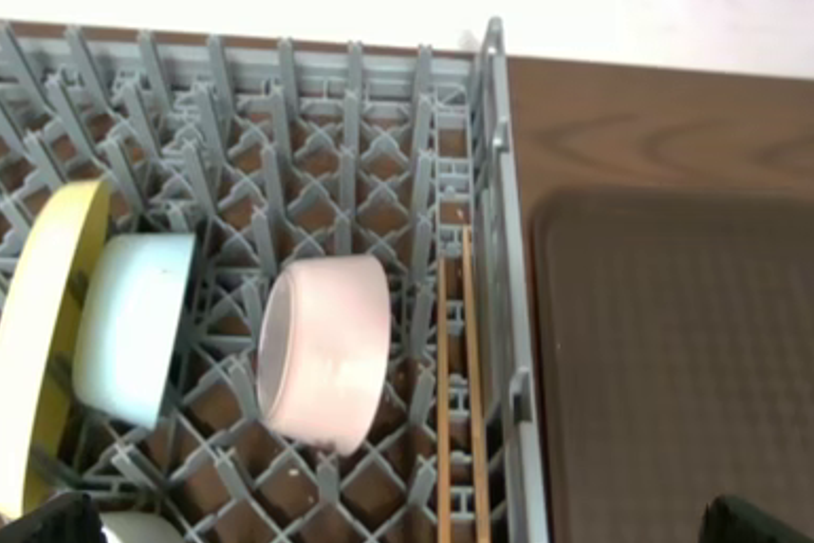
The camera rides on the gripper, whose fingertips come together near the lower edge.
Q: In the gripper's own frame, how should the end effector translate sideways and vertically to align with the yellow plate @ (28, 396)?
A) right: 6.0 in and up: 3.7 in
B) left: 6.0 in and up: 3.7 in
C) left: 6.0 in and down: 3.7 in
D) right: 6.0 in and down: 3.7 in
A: C)
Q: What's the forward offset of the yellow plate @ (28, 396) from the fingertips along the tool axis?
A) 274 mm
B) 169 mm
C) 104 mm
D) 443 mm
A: B)
